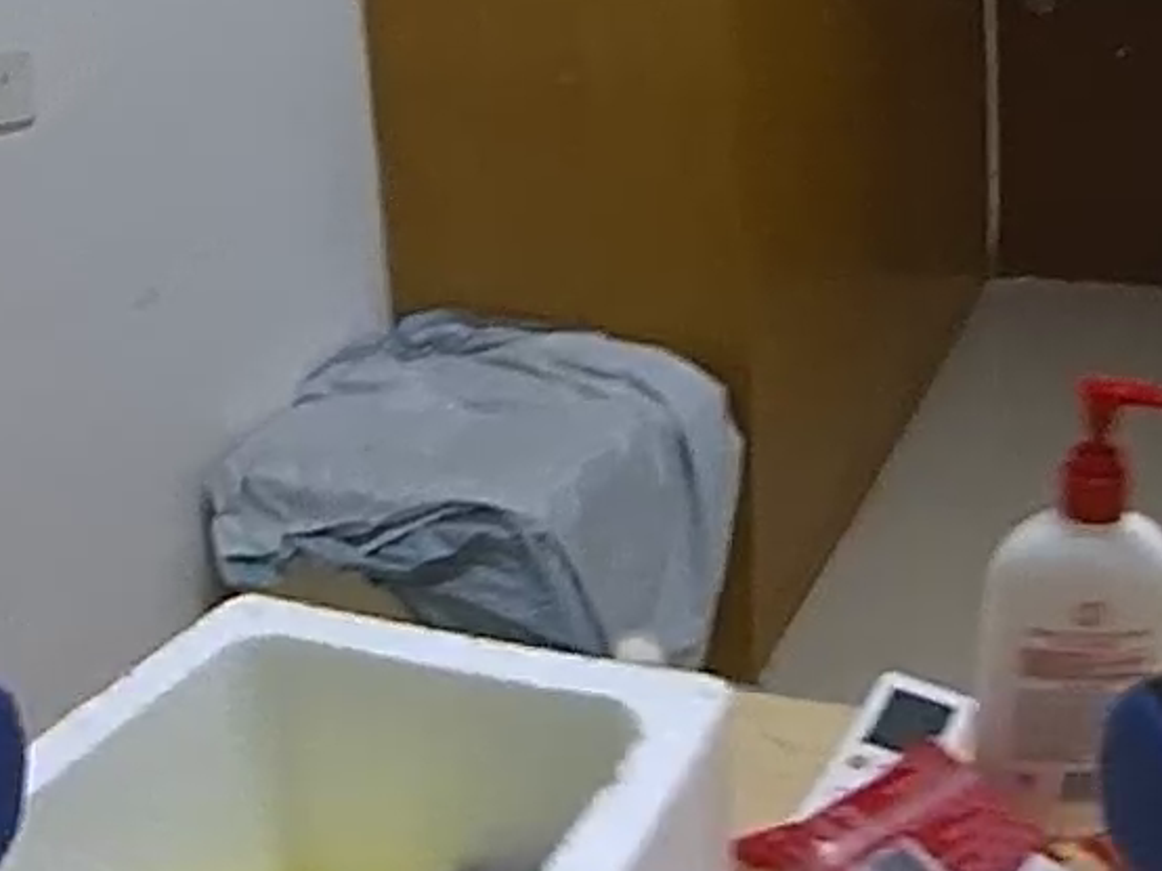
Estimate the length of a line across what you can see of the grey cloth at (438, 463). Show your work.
True size ≈ 66.0 cm
Edge pixels: (259, 428), (730, 522)
Size in the image = √((730 − 259)² + (522 − 428)²) = 480 px
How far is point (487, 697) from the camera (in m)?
0.369
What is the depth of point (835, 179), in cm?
220.8
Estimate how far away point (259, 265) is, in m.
1.757
